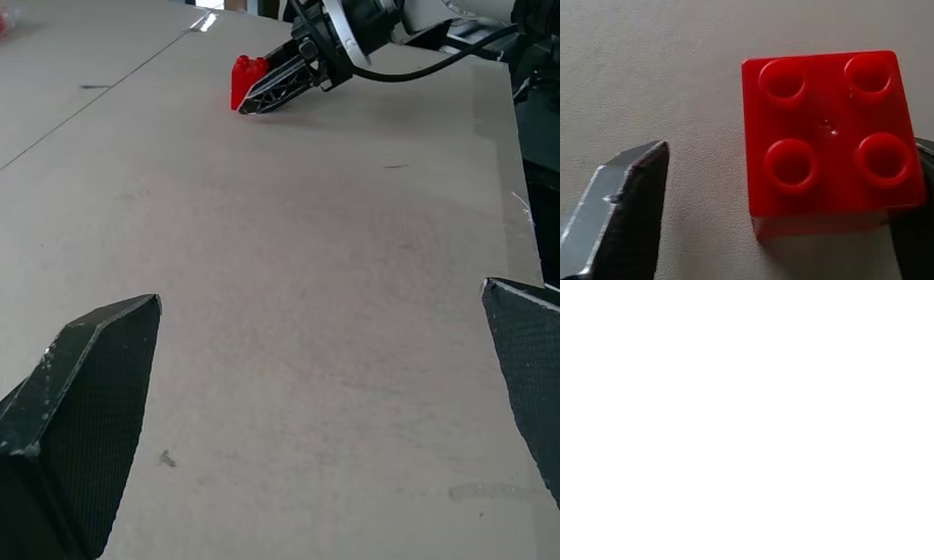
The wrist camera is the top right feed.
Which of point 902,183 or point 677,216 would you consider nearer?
point 902,183

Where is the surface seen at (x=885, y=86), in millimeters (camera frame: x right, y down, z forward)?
(29, -11, 85)

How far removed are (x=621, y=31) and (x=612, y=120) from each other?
0.102 feet

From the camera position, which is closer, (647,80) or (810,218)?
(810,218)

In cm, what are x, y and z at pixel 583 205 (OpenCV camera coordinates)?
(-2.8, 1.1, 7.0)

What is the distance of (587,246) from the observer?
6.3 cm

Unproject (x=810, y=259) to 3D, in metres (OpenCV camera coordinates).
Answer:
(0.015, 0.029, 0.102)

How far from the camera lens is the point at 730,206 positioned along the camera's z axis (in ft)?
0.349

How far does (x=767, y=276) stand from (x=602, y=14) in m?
0.095

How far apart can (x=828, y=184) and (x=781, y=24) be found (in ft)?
0.218

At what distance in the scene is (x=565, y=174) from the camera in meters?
0.112

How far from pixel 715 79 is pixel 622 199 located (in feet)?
0.193

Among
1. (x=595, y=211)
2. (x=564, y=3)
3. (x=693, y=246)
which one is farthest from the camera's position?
(x=564, y=3)

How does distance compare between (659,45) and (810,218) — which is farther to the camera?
(659,45)

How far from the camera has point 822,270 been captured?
0.330 ft

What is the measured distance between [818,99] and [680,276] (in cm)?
5.4

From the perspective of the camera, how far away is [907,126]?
82 millimetres

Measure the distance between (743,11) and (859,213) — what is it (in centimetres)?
7.7

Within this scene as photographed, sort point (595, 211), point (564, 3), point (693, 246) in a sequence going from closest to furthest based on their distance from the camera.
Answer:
1. point (595, 211)
2. point (693, 246)
3. point (564, 3)

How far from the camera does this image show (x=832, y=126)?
8.2cm

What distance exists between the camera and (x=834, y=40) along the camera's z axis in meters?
0.125

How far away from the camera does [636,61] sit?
0.124 meters

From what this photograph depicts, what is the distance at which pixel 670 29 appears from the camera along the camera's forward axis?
0.128 meters
